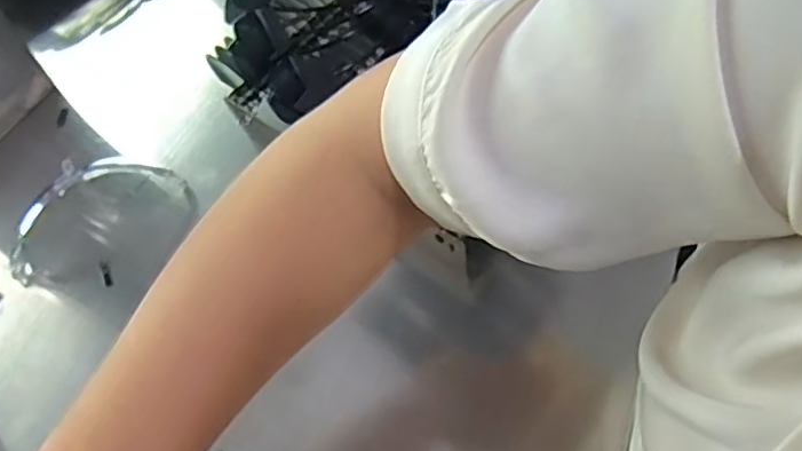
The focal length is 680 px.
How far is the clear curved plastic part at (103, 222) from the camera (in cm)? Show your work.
Opposite edges: (19, 222), (191, 222)
Actual size ~ 14.5 cm
Apparent size = 191 - 19 = 172 px
Depth = focal length * actual size / apparent size = 680 * 14.5 / 172 = 57.3 cm
